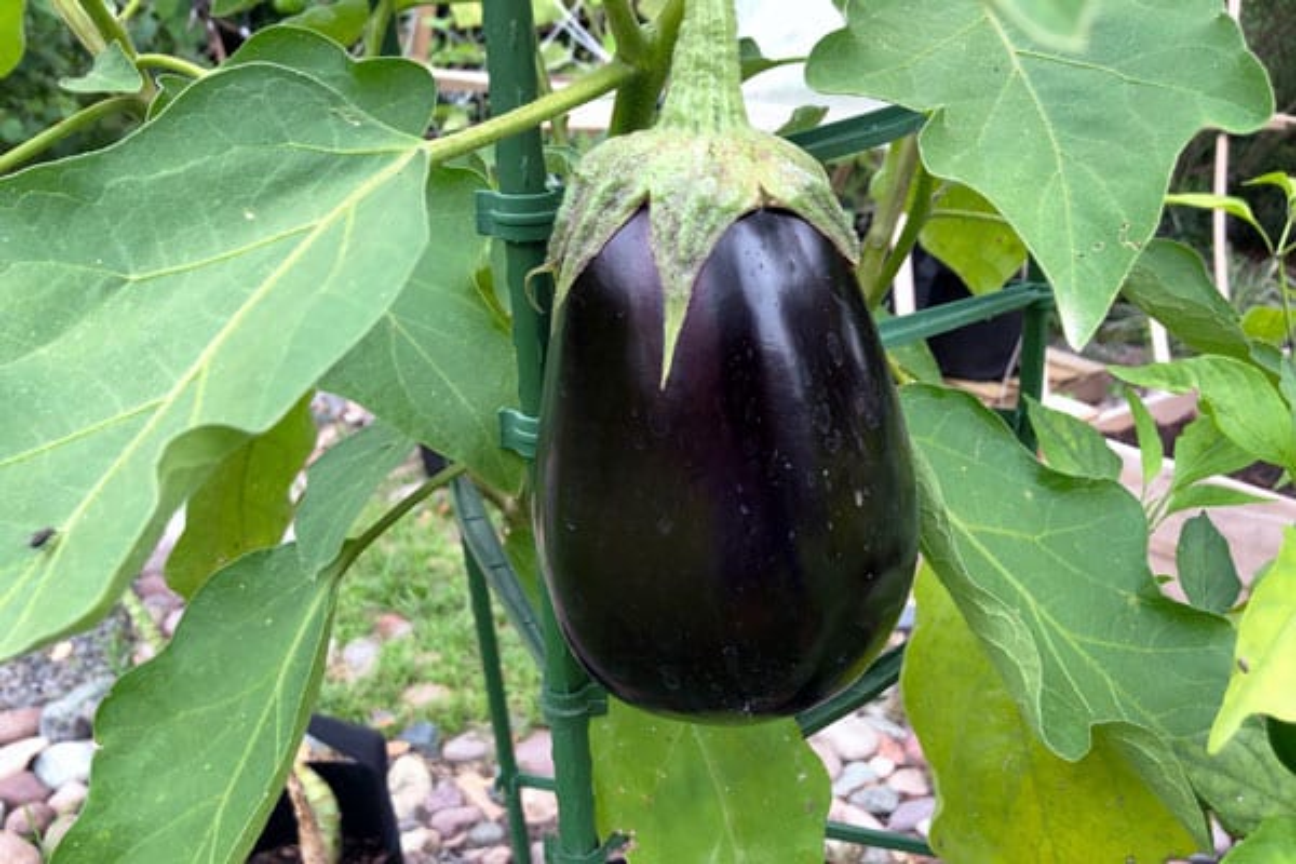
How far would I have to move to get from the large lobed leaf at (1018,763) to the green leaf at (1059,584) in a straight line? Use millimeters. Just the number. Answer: 74
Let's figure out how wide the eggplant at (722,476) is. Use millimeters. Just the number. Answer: 100
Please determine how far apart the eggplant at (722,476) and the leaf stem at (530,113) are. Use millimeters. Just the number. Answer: 112
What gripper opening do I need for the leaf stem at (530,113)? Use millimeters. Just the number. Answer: 6
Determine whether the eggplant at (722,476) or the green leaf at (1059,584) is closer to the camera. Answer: eggplant
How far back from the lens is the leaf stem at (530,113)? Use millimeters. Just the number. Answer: 546
